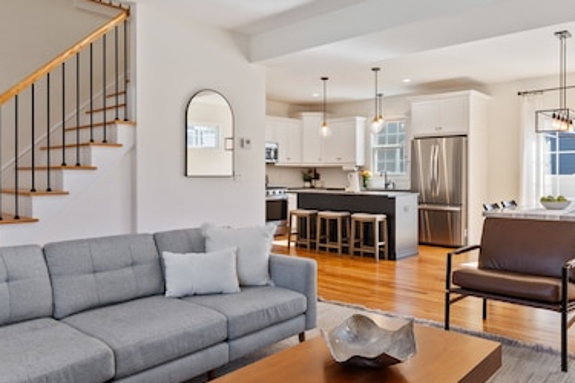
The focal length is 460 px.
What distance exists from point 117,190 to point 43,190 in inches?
23.6

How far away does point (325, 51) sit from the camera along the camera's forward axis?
465cm

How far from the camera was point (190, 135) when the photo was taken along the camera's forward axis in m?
4.70

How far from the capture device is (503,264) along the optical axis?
143 inches

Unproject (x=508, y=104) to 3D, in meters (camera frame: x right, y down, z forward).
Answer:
(3.64, -1.44, 7.59)

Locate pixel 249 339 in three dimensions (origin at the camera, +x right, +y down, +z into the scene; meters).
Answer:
(-0.23, 0.87, 2.78)

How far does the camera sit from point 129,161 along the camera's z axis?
4329 millimetres

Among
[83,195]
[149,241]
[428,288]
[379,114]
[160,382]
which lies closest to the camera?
[160,382]

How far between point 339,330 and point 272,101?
794cm

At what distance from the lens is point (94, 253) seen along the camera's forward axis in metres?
2.79

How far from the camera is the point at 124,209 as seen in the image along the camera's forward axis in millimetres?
4328

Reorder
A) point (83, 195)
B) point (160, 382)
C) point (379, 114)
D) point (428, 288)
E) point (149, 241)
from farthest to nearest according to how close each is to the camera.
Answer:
point (379, 114)
point (428, 288)
point (83, 195)
point (149, 241)
point (160, 382)

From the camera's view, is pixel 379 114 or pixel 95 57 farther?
pixel 379 114

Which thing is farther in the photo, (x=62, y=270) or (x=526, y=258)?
(x=526, y=258)

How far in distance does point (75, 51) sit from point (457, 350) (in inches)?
147

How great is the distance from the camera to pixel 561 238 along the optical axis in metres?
3.44

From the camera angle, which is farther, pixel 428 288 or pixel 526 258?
pixel 428 288

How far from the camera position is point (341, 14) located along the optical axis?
4270mm

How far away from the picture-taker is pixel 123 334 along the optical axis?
2286 mm

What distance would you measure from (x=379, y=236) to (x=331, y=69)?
2.52 m

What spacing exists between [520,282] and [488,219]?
0.86 meters

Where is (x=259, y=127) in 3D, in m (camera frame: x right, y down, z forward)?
(-0.32, -0.75, 5.40)

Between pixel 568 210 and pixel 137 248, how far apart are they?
4617 millimetres
